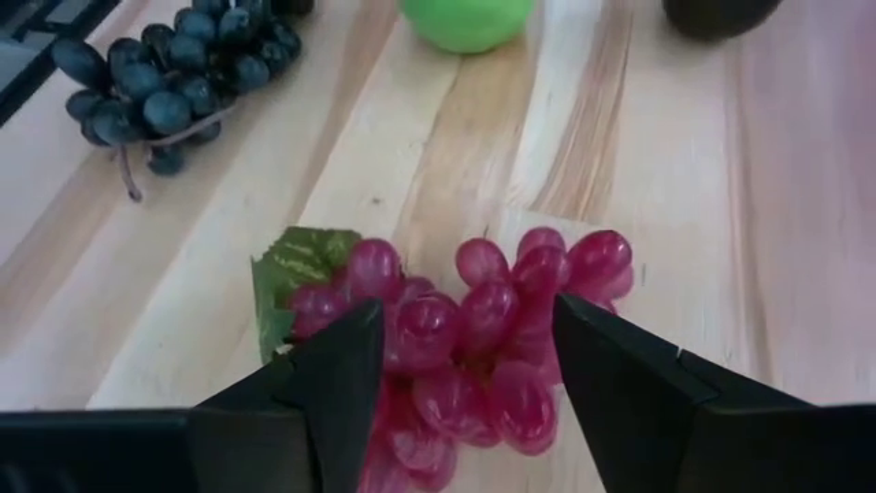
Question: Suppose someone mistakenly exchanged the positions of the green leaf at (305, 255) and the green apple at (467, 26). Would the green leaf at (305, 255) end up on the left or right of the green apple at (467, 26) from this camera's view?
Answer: Right.

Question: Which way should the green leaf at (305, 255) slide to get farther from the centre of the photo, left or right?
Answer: Left.

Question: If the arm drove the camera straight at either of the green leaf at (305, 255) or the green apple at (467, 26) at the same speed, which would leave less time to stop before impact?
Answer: The green leaf.

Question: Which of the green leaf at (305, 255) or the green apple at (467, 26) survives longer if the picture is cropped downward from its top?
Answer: The green leaf.

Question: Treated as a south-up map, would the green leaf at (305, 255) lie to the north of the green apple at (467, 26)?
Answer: Yes.

